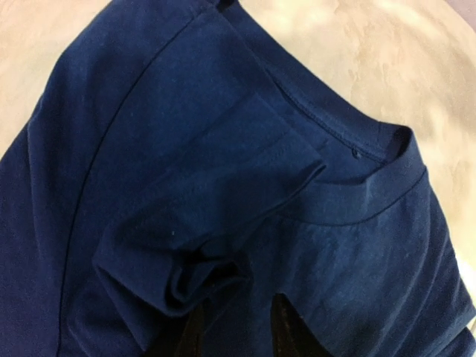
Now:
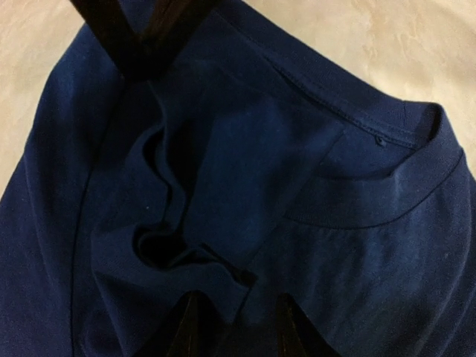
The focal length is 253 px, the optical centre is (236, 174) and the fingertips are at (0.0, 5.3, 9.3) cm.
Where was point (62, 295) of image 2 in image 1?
[54, 274]
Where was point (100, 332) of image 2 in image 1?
[89, 312]
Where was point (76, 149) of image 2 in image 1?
[84, 130]
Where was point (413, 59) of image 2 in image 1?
[391, 86]
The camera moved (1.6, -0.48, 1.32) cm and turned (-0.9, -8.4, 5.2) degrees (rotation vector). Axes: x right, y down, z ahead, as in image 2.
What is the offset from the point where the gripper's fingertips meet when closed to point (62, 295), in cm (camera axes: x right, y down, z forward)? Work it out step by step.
Same point in image 1: (54, 274)
Lens distortion: too large to triangulate
Depth by eye ~ 9.9 cm
Right of the camera ~ -8.9 cm
Down from the camera ~ 6.2 cm
From the fingertips = (right, down, depth) - fingertips = (-8.9, 6.2, 9.9) - (0.0, 5.3, 9.3) = (-8.9, 0.9, 0.6) cm
Between the fingers? no
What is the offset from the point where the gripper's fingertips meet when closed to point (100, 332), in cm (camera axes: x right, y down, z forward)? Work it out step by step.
Same point in image 1: (89, 312)
Lens distortion: too large to triangulate
Depth by eye ~ 9.4 cm
Right of the camera ~ -6.6 cm
Down from the camera ~ 7.7 cm
From the fingertips = (right, down, depth) - fingertips = (-6.6, 7.7, 9.4) - (0.0, 5.3, 9.3) = (-6.6, 2.4, 0.1) cm
Between the fingers? no
